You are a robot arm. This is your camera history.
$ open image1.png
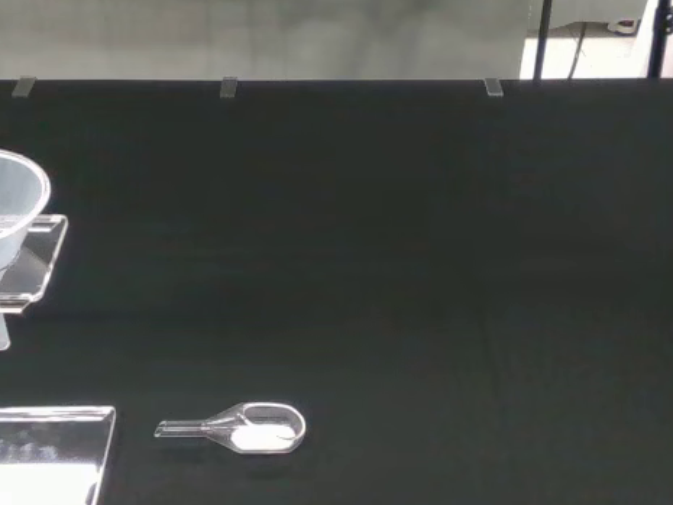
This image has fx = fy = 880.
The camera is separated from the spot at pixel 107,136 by 961mm.
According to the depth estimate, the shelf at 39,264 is 489mm from the camera.
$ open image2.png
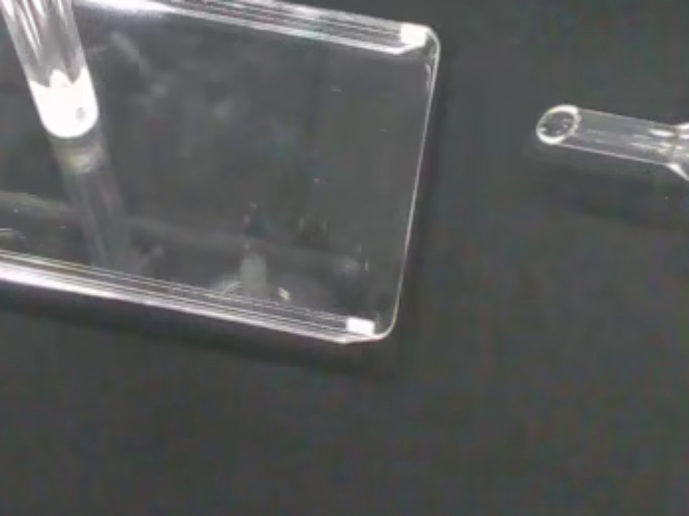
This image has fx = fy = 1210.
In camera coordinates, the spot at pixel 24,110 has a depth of 341mm.
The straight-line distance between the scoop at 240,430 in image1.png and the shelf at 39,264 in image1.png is 208mm.
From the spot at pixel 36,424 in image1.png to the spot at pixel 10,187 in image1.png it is 214mm.
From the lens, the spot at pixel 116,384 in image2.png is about 317mm away.
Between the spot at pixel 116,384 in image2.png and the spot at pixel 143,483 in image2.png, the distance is 27mm.
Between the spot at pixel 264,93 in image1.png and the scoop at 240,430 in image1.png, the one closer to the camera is the scoop at 240,430 in image1.png.
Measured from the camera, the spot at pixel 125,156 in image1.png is 931mm away.
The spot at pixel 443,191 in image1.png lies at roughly 892mm from the camera.
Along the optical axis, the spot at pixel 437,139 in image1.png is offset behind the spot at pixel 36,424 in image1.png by 335mm.
